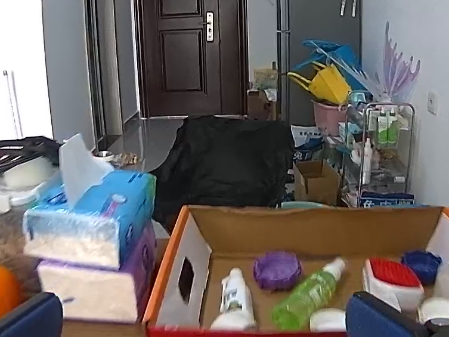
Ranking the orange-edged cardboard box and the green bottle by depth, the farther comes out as the orange-edged cardboard box.
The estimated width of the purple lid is 5.4cm.
